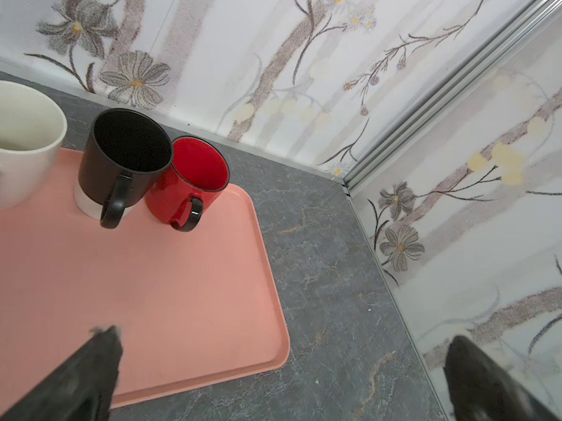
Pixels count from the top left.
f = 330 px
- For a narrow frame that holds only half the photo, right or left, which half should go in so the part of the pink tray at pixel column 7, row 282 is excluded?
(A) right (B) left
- (A)
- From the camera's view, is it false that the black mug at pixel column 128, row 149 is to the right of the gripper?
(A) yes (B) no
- (A)
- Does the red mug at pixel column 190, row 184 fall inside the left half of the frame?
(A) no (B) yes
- (B)
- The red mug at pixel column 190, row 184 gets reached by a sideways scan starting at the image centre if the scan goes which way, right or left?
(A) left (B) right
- (A)
